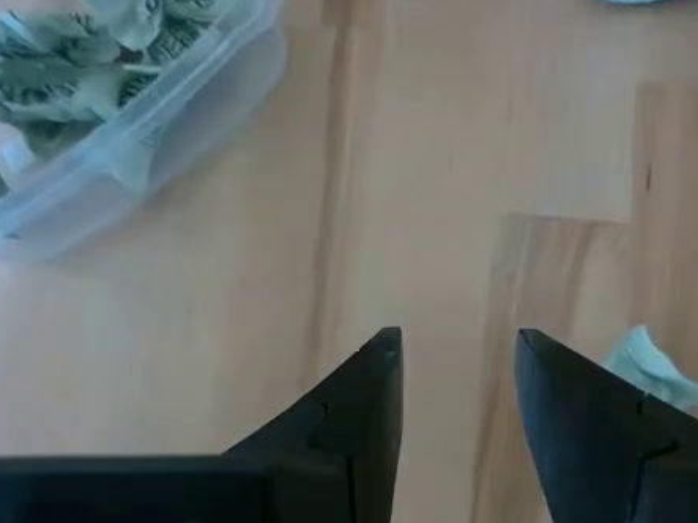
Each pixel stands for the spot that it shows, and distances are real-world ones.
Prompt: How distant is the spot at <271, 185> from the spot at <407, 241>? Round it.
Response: 5 cm

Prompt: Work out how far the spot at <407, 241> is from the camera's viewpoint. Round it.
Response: 17 cm

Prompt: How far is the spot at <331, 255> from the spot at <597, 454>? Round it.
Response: 12 cm

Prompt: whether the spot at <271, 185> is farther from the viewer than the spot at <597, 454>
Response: Yes

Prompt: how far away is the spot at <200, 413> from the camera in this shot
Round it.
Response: 17 cm

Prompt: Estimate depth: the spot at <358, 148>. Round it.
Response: 17 cm

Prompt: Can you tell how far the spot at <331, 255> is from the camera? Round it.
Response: 17 cm

